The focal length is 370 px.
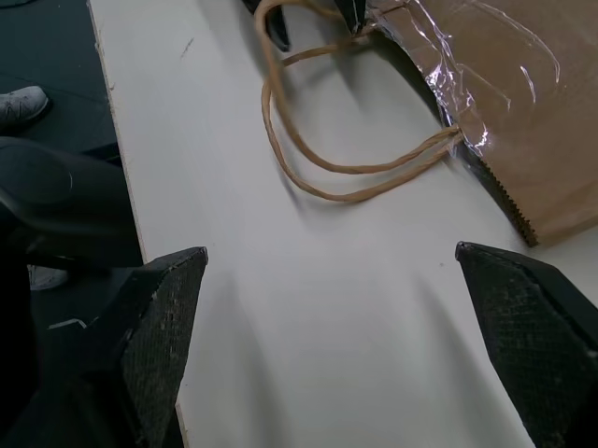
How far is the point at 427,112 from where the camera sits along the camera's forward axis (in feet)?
0.574

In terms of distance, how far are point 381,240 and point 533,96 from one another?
8.8 cm

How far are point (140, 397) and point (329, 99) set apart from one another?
5.96 inches

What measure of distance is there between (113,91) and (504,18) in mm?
190

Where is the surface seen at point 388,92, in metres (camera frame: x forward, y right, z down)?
(0.179, 0.046, -0.064)

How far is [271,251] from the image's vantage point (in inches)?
5.83

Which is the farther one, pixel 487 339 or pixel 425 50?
pixel 425 50

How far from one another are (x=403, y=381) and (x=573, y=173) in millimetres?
103

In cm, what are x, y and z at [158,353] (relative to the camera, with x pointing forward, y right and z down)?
(7.2, -2.6, 2.5)

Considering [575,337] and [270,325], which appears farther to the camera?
[270,325]

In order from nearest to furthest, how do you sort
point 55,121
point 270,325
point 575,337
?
point 575,337 < point 270,325 < point 55,121

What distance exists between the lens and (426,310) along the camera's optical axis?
14.1cm

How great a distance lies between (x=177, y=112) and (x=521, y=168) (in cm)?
15.3

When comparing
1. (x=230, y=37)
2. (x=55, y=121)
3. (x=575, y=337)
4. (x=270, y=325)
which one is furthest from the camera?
(x=55, y=121)

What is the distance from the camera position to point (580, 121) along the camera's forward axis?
5.70 inches

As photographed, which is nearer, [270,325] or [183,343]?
[183,343]

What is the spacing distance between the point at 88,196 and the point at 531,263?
1.064ft

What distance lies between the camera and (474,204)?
157mm

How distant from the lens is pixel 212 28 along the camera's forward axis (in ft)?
0.644

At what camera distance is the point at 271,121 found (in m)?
0.174

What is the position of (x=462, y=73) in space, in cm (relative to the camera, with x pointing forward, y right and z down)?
(16.8, 7.7, -6.9)

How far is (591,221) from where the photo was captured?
0.137 m

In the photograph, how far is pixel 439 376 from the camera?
5.21 inches
